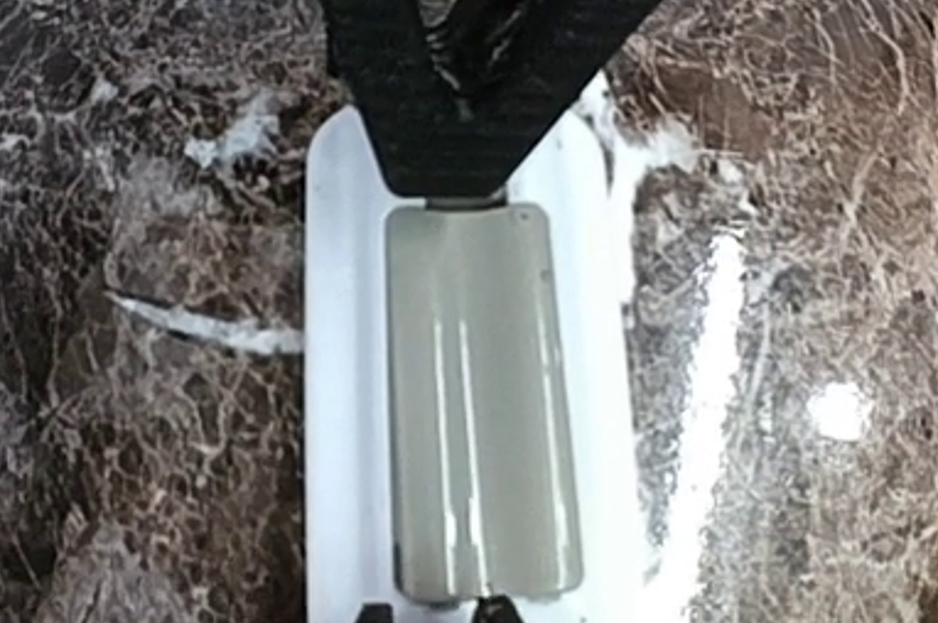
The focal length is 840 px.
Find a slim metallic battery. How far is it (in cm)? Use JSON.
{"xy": [484, 508], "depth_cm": 10.5}
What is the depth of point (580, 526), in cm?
10.7
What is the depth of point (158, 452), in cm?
12.9
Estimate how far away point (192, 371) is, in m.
0.135
